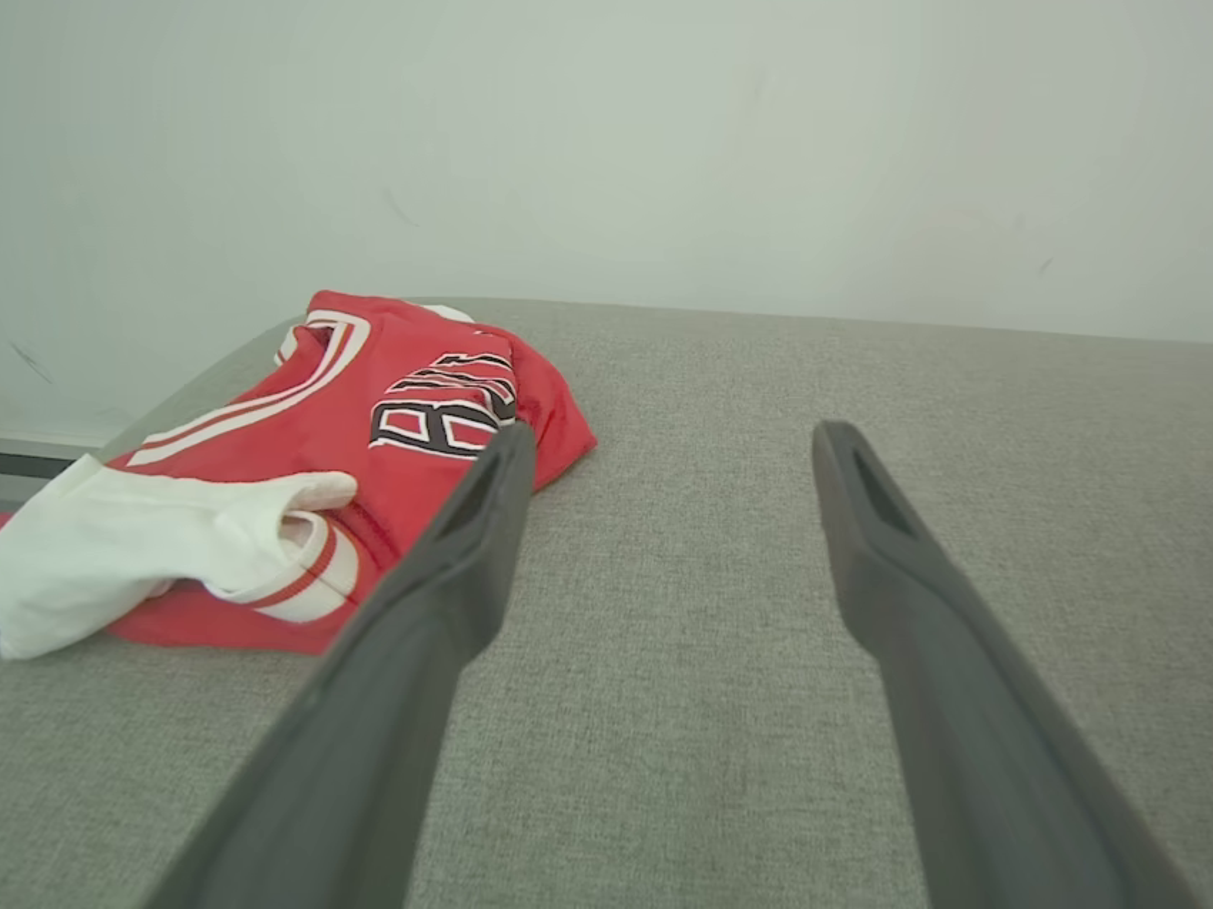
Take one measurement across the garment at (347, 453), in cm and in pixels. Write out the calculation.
Actual size ≈ 19.4 cm
Endpoints: (90, 633), (515, 336)
Size in the image = √((515 − 90)² + (633 − 336)²) = 518 px
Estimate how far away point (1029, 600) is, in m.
0.24
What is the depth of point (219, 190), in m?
0.64
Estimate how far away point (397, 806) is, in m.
0.06
